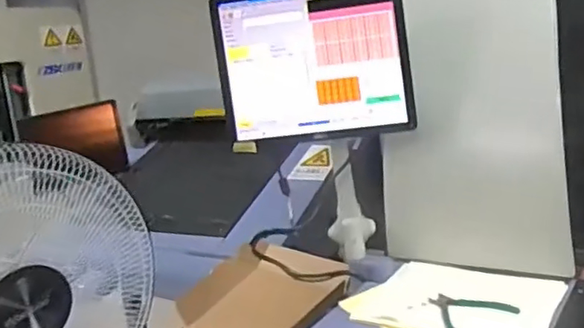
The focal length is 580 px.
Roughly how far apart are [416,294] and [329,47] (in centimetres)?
48.0

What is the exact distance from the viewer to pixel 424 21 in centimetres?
111.7

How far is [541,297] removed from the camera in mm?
968

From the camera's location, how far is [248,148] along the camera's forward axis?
3.778ft

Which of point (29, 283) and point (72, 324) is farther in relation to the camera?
point (72, 324)

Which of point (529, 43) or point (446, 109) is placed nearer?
point (529, 43)

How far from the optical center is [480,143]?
1.105m

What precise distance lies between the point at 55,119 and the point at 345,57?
1.676 meters

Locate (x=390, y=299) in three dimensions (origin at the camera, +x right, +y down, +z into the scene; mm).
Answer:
(178, 235, 1042)

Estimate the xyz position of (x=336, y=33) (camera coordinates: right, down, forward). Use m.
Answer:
(0.088, -0.251, 1.080)

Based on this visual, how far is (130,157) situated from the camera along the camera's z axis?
2.576 m

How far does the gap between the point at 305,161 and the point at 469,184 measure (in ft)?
3.231

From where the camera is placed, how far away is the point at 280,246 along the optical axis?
68.68 inches

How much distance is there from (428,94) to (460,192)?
0.206m

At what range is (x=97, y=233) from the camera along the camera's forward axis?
3.479 ft

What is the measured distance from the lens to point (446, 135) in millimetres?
1139

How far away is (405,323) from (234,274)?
76.2 cm

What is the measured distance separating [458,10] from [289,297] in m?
0.956

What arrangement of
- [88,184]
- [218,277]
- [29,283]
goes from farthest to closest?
[218,277] → [88,184] → [29,283]

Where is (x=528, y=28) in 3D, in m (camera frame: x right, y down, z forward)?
(0.446, -0.254, 1.029)

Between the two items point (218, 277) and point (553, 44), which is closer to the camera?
point (553, 44)

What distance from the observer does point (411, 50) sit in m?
1.137

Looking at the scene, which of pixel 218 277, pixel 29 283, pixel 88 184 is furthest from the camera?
pixel 218 277
